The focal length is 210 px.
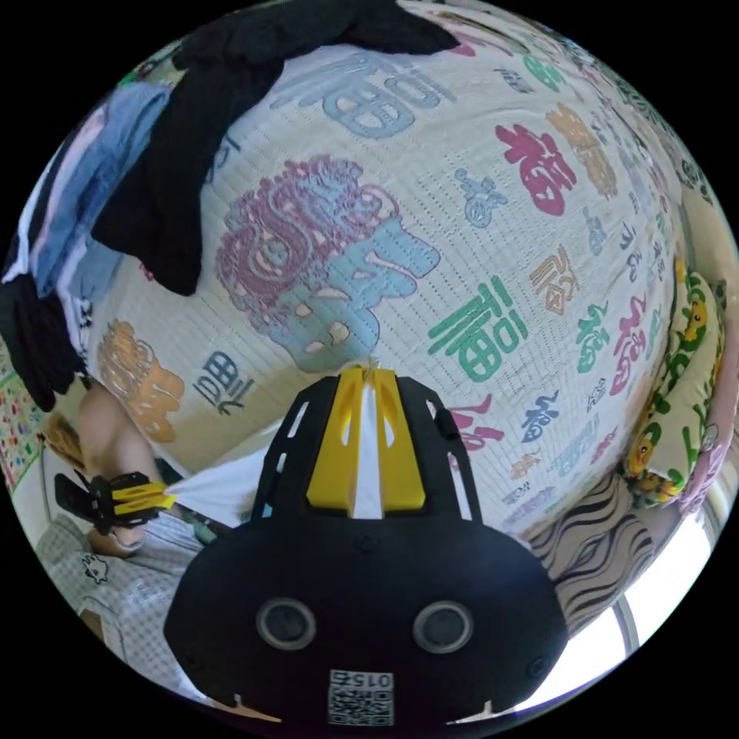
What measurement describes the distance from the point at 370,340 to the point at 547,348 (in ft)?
0.75

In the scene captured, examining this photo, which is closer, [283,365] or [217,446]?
[283,365]

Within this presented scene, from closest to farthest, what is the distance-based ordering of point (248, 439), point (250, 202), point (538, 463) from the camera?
point (250, 202), point (248, 439), point (538, 463)

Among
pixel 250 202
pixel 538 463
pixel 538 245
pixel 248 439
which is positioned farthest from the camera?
pixel 538 463

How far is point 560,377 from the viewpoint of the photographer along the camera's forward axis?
23.9 cm

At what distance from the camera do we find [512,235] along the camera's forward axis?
168 millimetres

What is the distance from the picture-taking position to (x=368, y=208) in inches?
6.10

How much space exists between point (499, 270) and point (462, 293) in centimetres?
5.1

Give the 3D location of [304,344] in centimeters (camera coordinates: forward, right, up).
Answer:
(19.9, -6.4, 2.9)

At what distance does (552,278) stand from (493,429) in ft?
0.69

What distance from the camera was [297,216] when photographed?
15.2 centimetres

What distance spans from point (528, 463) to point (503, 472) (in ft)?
0.19

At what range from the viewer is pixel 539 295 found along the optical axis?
0.19 meters

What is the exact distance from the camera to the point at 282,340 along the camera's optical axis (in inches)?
7.71

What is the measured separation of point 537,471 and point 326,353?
44.5 cm

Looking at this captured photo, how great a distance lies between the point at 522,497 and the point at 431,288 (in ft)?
1.58

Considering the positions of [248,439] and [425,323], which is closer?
[425,323]

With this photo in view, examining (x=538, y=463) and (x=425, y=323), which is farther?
(x=538, y=463)

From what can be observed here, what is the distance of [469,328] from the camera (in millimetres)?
205

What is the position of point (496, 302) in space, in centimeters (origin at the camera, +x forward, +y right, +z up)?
(19.6, 13.2, 7.6)

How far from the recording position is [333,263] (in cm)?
17.2

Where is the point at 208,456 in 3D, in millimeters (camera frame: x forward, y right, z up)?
(248, -236, -119)

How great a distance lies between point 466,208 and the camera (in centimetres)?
15.7
